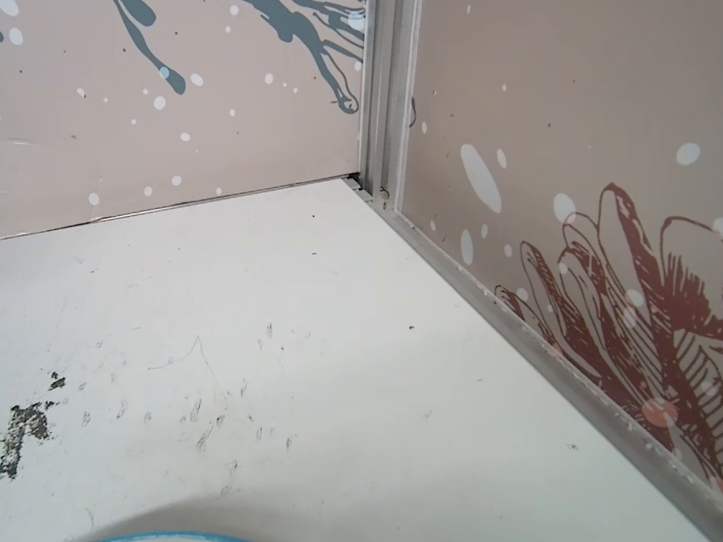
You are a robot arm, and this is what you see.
Which is the more distant of the spot at x=429, y=370 and the spot at x=120, y=111?
=> the spot at x=120, y=111
From the camera's point of view, is the spot at x=161, y=189 or the spot at x=88, y=99 farther away?
=> the spot at x=161, y=189
Camera distance of the spot at x=290, y=190?
=> about 18.9 inches
